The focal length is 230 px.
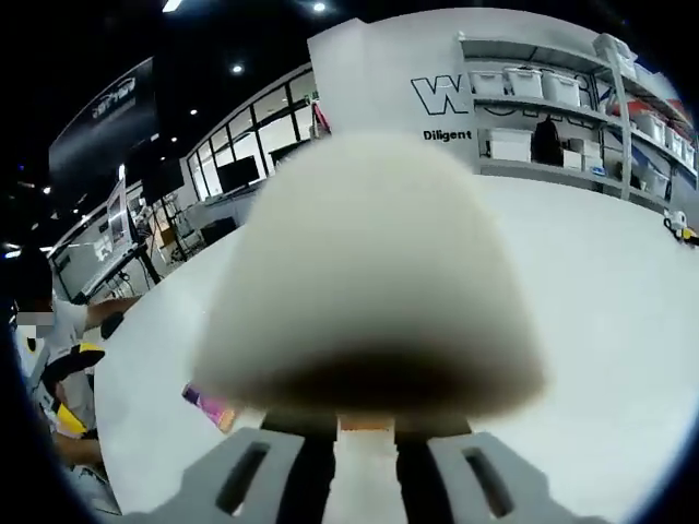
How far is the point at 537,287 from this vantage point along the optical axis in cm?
20.4

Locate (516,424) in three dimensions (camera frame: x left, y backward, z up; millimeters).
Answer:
(-103, -104, -100)

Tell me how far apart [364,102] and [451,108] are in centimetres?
91.5

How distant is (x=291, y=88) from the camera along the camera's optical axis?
2.630m

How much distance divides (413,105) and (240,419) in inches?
105.48

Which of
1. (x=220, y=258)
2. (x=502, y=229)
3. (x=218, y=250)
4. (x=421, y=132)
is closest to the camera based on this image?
(x=502, y=229)

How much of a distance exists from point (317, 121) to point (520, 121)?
84.44 inches

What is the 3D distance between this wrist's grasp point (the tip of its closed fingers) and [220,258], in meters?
0.504

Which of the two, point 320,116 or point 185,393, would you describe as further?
point 320,116

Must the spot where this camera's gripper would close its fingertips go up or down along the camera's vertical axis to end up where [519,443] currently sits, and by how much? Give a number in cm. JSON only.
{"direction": "down", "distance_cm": 5.3}

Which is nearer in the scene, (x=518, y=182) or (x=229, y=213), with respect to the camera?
(x=518, y=182)

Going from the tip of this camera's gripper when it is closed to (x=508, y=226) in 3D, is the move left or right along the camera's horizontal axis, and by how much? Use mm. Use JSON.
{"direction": "right", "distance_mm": 245}

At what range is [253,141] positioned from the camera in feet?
11.391

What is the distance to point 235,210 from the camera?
2.120 m

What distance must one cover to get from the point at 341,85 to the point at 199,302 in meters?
2.630

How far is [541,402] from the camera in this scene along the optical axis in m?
0.108

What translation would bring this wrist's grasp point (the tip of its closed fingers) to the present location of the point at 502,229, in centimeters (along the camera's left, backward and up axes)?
(-22.6, -20.3, 13.3)

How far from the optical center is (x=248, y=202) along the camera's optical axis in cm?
198.6

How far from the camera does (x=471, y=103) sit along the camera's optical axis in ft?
4.024

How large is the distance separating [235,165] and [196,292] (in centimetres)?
262.4

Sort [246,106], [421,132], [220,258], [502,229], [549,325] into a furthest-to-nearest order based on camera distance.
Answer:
[246,106], [421,132], [220,258], [502,229], [549,325]

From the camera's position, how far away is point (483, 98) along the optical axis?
3.838 feet

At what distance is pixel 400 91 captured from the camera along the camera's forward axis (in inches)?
72.63

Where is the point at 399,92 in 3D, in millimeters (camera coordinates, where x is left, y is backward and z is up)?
(-399, -1858, 1966)

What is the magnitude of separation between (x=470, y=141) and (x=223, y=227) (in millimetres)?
2779

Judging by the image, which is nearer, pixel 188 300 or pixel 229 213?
pixel 188 300

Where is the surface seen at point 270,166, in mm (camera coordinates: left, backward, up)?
(1684, -3654, 2014)
